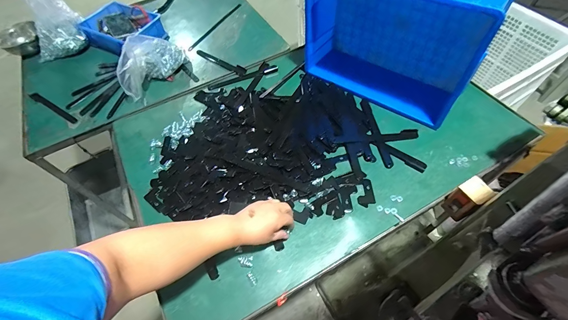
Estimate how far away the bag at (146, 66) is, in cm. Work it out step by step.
Endpoints: (123, 91), (180, 47)
Physical size: about 21.3 cm
Size in pixels = sqrt((180 - 123)^2 + (91 - 47)^2) = 72 px
Focal length: about 280 px
Distance from the camera = focal length * physical size / size in pixels = 280 * 21.3 / 72 = 82.8 cm
